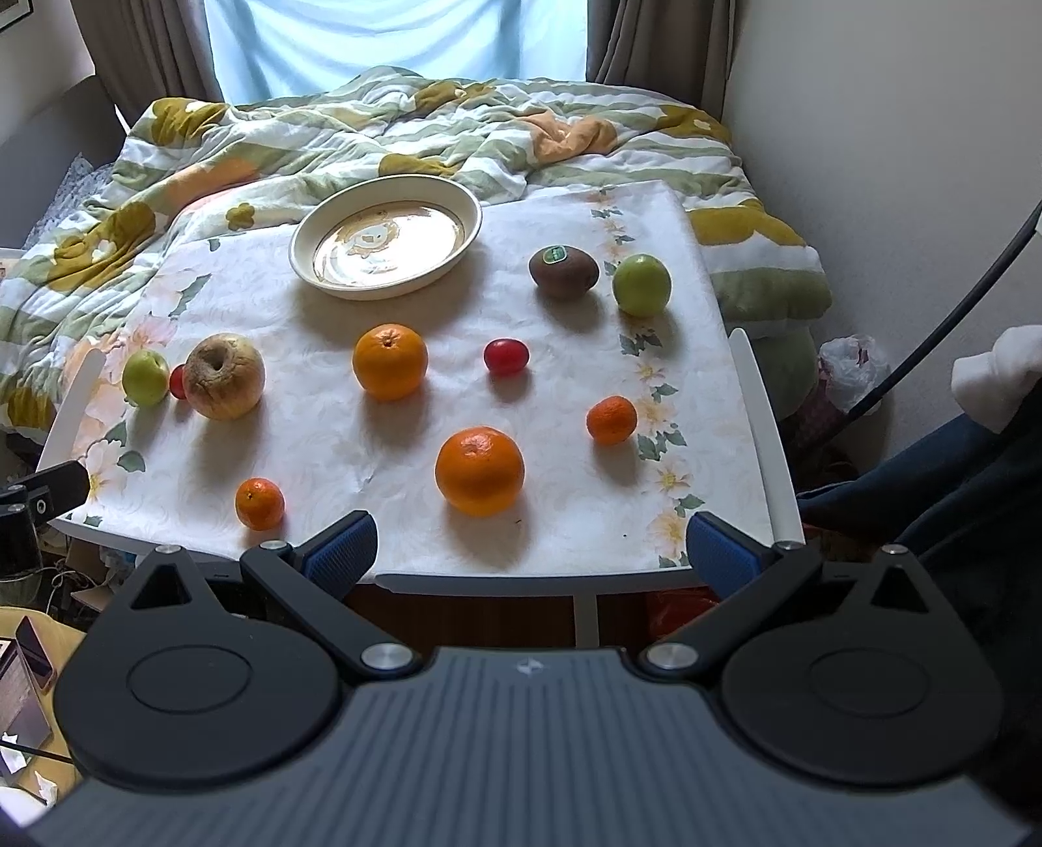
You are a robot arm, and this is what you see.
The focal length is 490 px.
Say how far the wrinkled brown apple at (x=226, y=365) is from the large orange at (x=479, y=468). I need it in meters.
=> 0.213
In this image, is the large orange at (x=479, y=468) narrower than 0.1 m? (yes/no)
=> Yes
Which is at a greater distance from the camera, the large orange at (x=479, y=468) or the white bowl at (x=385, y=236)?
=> white bowl
